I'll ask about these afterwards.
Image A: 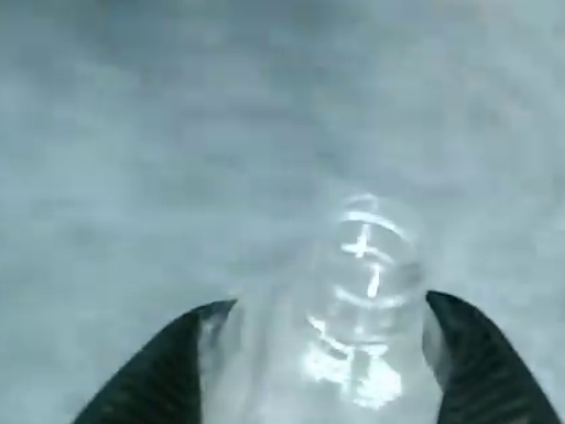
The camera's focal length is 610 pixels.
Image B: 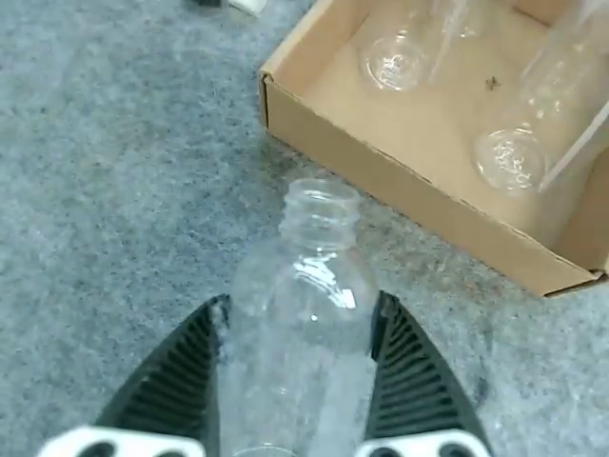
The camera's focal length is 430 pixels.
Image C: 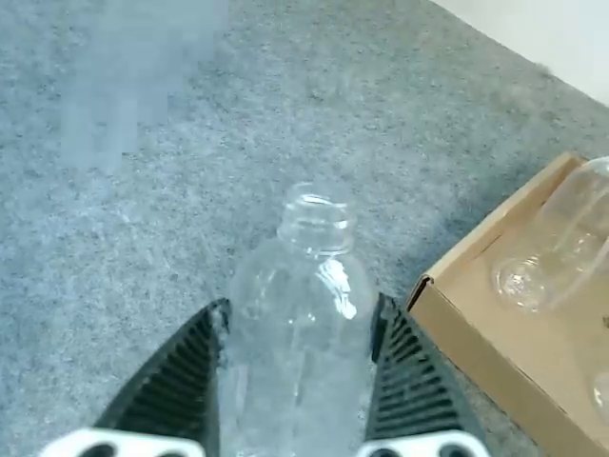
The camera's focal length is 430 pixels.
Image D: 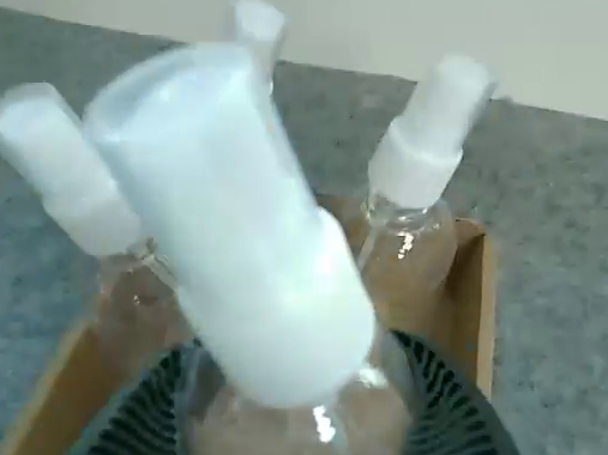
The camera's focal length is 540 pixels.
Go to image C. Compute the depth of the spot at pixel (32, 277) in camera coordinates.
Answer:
9.0 in.
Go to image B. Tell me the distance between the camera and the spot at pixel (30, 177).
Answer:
7.6 in.
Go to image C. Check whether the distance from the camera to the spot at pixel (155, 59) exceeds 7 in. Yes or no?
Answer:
Yes.
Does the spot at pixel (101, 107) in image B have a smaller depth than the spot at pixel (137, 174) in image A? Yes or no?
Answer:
No.
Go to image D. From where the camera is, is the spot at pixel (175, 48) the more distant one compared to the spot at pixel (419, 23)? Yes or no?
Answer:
Yes.
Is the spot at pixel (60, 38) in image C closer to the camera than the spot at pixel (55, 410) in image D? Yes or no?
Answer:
No.
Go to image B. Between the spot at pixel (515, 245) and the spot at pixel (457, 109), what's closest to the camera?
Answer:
The spot at pixel (515, 245).
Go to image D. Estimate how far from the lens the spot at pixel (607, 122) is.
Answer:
13.2 in.
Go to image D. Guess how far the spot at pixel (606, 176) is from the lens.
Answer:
12.0 in.
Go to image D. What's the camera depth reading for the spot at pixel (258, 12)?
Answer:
6.1 in.
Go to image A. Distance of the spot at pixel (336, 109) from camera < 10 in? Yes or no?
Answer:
Yes.
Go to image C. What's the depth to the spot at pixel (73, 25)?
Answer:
14.6 in.
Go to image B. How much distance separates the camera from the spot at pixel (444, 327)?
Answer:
7.2 in.
